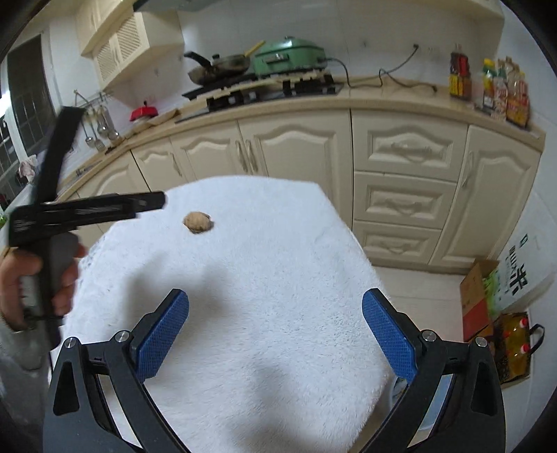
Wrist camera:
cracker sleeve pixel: Not found
cloth pixel: (279, 278)
Euclidean distance the spot at (362, 374) to the spot at (178, 263): 0.24 m
green cooker position in the image: (289, 56)
